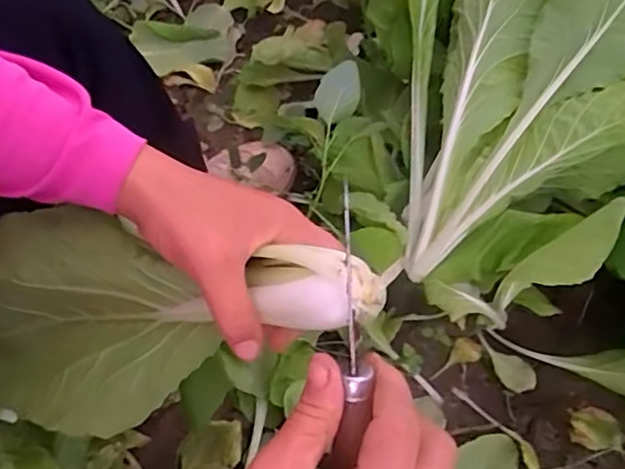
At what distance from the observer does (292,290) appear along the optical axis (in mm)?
271

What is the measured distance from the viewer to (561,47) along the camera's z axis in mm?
522

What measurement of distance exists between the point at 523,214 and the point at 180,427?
0.428 metres

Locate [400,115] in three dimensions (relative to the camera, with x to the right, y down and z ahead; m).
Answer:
(0.095, -0.130, 0.650)

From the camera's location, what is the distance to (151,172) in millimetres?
289

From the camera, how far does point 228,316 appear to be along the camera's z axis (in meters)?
0.283

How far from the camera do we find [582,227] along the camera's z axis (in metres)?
0.523

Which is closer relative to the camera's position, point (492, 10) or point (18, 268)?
point (18, 268)

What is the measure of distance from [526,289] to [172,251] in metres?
0.476

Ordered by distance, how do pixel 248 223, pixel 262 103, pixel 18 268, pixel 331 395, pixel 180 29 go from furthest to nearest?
pixel 180 29, pixel 262 103, pixel 18 268, pixel 248 223, pixel 331 395

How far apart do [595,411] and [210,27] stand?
2.377 ft

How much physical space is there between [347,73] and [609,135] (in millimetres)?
235

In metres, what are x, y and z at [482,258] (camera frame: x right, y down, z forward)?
(0.173, 0.025, 0.611)

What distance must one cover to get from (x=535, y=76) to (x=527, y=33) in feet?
0.127

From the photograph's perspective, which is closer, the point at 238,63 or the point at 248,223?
the point at 248,223

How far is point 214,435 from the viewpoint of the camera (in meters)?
0.644

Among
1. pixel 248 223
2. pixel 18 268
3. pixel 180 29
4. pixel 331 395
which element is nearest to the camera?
pixel 331 395

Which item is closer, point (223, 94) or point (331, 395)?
point (331, 395)

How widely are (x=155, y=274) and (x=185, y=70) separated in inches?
21.83

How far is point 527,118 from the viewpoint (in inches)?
21.43

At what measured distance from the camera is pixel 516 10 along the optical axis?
537mm

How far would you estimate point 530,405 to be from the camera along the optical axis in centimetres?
68.6

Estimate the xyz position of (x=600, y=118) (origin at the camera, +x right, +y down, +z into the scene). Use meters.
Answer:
(0.250, -0.101, 0.525)
